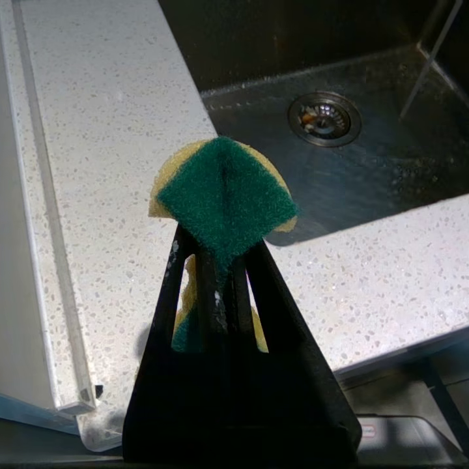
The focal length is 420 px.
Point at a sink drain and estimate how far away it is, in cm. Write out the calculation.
Location: (324, 118)
Opposite edges: (288, 119), (360, 119)
Size in pixels = 360 - 288 = 72 px
Real size ≈ 11.8 cm
Distance = focal length · real size / size in pixels = 420 · 11.8 / 72 = 68.8 cm
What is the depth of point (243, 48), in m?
0.65
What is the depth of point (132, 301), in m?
0.32
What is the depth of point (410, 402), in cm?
102.9
